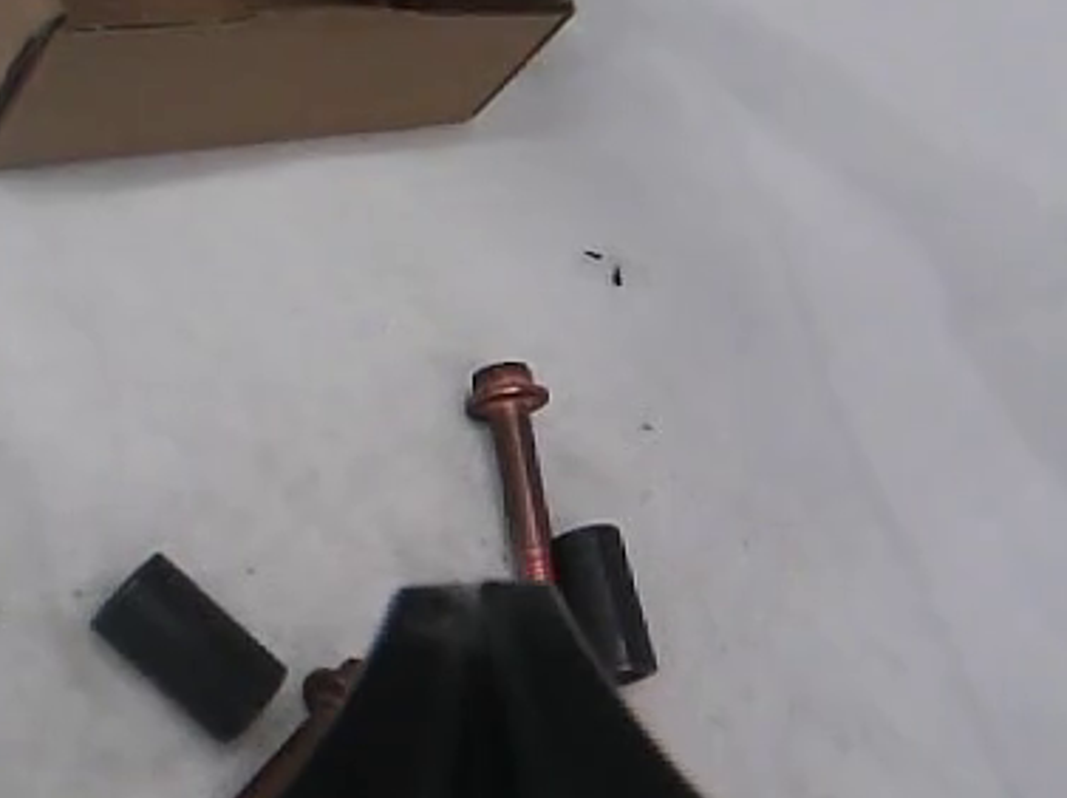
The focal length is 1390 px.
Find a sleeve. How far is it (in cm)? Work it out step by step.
Location: (607, 604)
Endpoints: (579, 526), (626, 683)
Span in the image = √((626 − 579)² + (683 − 526)²) = 164 px
Physical span ≈ 3.6 cm
Distance from the camera = focal length × physical span ÷ span in the image = 1390 × 3.6 ÷ 164 = 30.5 cm
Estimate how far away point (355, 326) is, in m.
0.332
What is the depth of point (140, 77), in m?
0.290
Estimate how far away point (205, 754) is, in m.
0.259
